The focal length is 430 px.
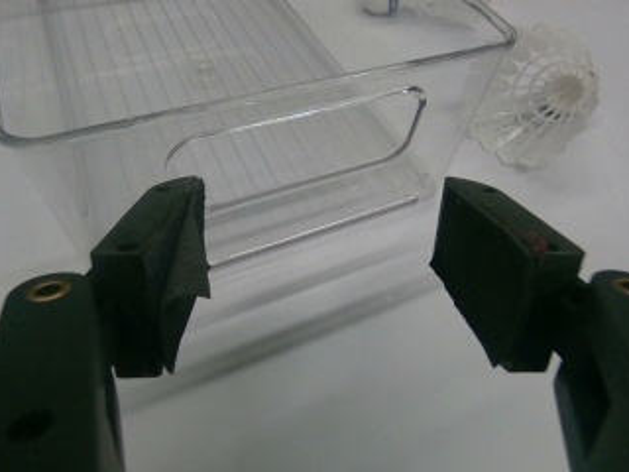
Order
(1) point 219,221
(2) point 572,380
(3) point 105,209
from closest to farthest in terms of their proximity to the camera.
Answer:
(2) point 572,380, (3) point 105,209, (1) point 219,221

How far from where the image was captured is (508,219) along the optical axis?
0.293 feet

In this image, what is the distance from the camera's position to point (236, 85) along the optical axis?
9.46 inches

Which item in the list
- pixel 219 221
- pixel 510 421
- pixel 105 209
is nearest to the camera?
pixel 105 209

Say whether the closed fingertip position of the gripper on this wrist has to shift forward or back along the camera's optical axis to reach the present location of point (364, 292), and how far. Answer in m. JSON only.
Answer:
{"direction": "forward", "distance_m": 0.067}

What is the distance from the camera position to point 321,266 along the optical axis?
18.0 centimetres

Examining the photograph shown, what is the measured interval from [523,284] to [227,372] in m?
0.11

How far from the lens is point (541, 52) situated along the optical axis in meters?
0.21

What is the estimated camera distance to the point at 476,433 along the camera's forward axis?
0.484 ft

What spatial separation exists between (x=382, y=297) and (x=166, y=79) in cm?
17.1

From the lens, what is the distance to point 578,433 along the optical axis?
7.0 centimetres

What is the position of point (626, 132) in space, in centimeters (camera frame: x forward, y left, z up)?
(25.1, -18.0, 6.0)

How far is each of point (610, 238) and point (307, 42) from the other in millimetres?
204

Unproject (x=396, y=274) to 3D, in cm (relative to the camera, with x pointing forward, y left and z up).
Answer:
(18.1, -3.4, -1.6)

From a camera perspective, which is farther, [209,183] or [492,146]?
[492,146]

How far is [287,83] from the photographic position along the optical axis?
0.25 metres

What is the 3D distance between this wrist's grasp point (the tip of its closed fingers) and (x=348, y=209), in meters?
0.09

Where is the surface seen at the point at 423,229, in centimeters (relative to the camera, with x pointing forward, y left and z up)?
(19.6, -5.0, 0.3)

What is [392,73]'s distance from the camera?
12.8 cm

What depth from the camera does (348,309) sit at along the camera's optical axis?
0.557 ft

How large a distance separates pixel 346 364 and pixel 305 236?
0.189 ft

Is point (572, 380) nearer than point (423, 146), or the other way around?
point (572, 380)

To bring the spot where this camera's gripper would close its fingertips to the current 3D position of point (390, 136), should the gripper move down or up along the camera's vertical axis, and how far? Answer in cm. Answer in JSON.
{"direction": "up", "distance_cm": 4.8}

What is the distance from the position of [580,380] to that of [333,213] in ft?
0.43

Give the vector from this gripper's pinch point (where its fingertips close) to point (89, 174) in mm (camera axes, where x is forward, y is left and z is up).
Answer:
(0, 59, 11)

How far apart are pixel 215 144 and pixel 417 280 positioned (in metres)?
0.12
